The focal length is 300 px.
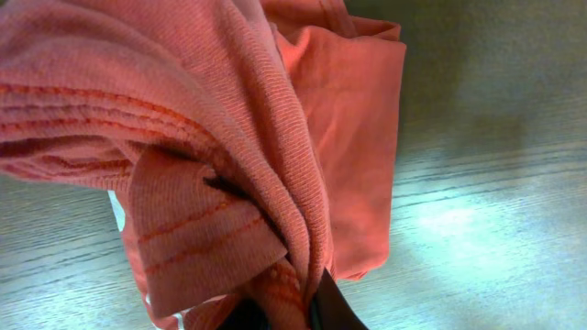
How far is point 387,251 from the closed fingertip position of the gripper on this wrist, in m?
0.166

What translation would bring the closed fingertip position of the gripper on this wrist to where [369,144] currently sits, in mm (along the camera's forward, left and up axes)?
(118, -55, 49)

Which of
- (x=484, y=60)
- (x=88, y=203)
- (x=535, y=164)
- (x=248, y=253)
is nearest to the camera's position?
(x=248, y=253)

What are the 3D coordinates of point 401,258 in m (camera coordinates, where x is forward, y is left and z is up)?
(0.266, -0.096, -0.083)

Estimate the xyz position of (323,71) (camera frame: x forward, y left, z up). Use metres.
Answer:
(0.189, -0.019, 0.060)

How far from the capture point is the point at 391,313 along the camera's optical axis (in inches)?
11.22

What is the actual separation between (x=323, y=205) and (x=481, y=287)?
0.296 meters

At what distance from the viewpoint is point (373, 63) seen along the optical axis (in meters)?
0.196

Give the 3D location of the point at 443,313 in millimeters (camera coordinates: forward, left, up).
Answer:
(299, -152, -149)

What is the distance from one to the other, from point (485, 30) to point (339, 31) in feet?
0.373

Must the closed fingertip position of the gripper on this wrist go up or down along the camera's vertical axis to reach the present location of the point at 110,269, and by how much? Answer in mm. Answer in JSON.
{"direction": "down", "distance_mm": 43}

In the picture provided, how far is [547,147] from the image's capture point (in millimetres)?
258

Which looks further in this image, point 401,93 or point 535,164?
point 535,164

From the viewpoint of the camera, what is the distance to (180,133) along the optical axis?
0.087 metres

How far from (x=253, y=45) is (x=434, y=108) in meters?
0.175

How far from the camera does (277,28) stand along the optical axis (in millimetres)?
183

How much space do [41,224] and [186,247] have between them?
0.186 meters

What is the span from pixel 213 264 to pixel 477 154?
0.246 meters

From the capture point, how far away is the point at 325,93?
7.61 inches

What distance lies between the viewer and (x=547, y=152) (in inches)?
10.25

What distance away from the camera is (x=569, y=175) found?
10.77 inches

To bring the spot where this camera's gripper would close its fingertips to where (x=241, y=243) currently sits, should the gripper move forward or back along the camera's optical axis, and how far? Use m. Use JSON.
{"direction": "back", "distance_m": 0.018}

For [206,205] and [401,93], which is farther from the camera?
[401,93]

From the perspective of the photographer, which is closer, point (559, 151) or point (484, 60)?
point (484, 60)

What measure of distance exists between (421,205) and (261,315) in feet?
0.727

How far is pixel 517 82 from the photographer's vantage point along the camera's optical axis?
0.233 meters

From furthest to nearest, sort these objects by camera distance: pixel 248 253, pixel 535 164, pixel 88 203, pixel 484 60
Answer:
pixel 535 164, pixel 484 60, pixel 88 203, pixel 248 253
